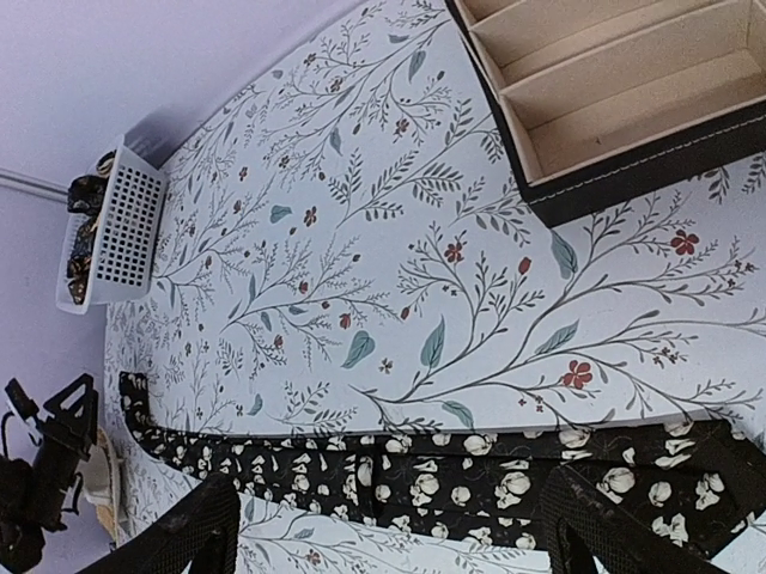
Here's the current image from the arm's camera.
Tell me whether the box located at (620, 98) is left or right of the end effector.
right

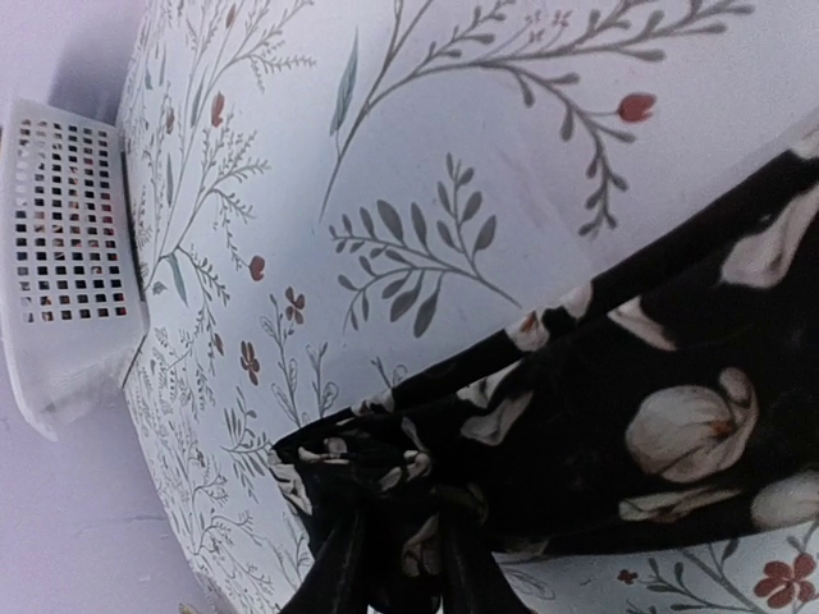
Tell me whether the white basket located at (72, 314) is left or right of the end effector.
left

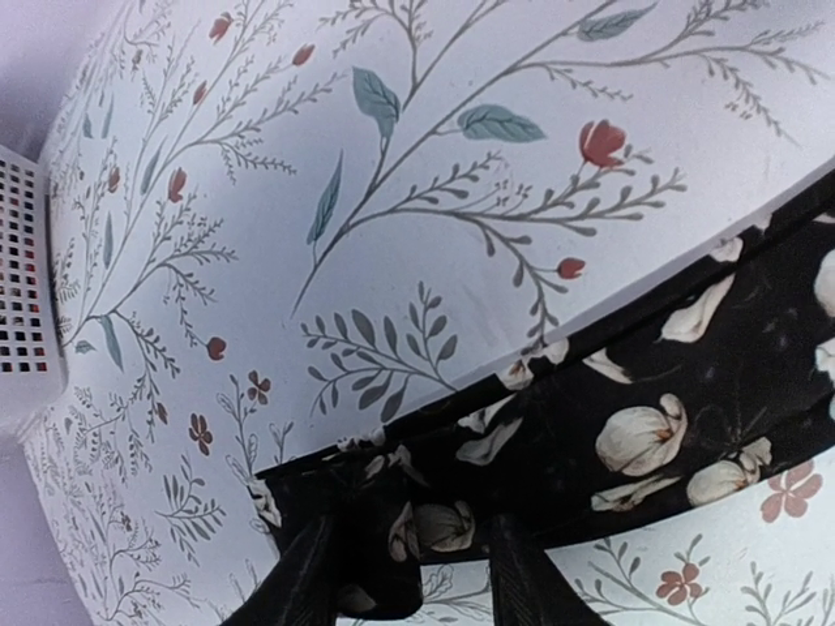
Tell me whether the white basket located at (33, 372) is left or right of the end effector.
left

